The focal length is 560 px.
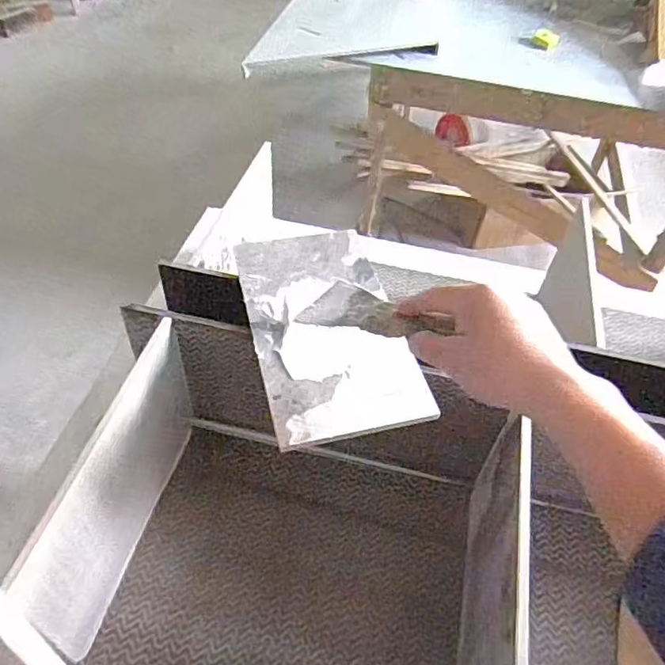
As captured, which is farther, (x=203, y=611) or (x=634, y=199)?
(x=634, y=199)

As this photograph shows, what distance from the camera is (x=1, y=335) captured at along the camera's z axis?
1902 millimetres

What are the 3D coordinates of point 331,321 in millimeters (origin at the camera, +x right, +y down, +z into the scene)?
(-1, -10, 513)

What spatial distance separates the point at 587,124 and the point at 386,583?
1251 mm

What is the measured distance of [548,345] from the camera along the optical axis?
0.402m

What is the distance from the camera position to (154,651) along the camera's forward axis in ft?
1.822

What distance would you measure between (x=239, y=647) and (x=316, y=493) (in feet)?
0.593

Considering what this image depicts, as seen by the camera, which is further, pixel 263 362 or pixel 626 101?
pixel 626 101

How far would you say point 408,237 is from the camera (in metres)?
2.327

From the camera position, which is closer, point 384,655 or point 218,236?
point 384,655

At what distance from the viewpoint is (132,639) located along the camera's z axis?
55.9 centimetres

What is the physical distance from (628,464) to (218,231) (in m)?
0.533

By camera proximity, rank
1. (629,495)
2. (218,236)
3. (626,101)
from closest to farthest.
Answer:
(629,495) → (218,236) → (626,101)

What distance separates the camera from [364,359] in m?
0.550

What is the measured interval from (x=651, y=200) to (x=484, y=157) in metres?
0.651

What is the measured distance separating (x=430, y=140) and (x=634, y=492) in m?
1.374

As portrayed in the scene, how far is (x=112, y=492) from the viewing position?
0.538 meters

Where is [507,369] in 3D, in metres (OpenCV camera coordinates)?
(0.118, 0.025, 0.380)

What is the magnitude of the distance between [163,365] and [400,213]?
1819mm

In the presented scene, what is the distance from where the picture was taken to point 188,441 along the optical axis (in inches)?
27.41

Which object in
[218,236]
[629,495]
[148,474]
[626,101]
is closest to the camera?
[629,495]

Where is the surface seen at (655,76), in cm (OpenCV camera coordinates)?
(79.1, -62.7, 137.9)

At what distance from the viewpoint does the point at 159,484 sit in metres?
0.646
